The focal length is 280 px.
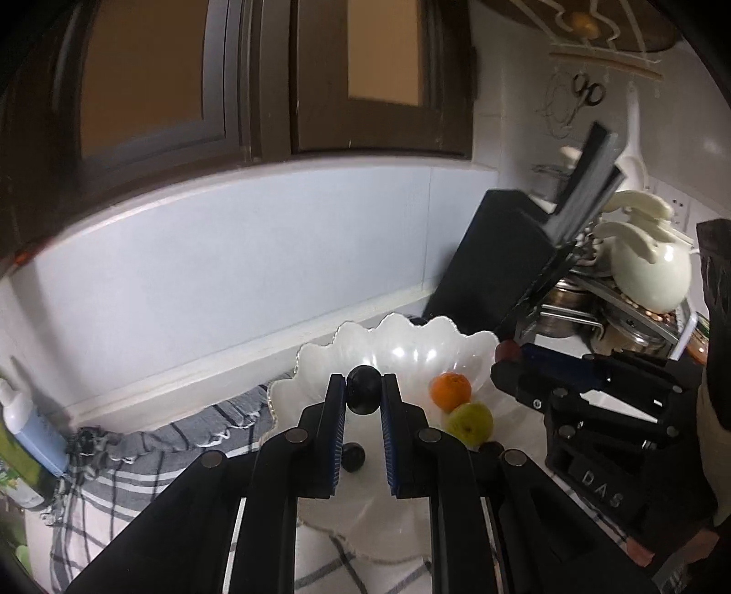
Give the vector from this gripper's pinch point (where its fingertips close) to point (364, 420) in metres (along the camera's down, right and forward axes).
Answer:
(0.086, 0.002, 0.165)

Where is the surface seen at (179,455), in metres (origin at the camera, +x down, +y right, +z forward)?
(0.166, -0.210, 0.241)

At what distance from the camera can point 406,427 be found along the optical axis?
82 mm

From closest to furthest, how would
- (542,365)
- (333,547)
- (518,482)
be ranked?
(518,482) < (542,365) < (333,547)

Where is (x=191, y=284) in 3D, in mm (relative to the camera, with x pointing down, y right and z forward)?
(-27, -178, 253)

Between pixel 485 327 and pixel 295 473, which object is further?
pixel 485 327

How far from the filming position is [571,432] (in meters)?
0.074

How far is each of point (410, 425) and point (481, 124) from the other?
559mm

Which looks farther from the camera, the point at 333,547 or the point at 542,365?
the point at 333,547

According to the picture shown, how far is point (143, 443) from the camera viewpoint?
0.230m

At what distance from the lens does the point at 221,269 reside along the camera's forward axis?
0.267 m

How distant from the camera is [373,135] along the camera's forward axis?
35.1 centimetres

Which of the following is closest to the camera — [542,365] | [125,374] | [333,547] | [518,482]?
[518,482]

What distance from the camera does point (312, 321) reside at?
1.208 feet

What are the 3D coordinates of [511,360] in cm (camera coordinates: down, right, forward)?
(3.0, 8.9, 15.0)

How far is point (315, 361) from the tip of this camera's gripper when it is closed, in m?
0.181

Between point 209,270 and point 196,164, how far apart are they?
16.8cm

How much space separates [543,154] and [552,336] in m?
0.352

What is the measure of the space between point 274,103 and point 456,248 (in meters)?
0.366

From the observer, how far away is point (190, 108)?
260mm

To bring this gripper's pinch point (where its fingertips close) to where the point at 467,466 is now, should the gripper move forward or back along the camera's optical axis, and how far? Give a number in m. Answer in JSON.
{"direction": "back", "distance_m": 0.071}

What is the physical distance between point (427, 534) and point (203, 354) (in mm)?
309

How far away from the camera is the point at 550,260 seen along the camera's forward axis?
23.4 cm

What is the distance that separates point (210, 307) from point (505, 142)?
54.7 centimetres

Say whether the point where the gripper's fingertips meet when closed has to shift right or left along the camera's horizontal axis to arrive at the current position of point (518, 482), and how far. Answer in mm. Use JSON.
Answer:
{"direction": "right", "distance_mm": 39}

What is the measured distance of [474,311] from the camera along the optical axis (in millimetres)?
346

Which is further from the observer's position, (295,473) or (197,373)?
(197,373)
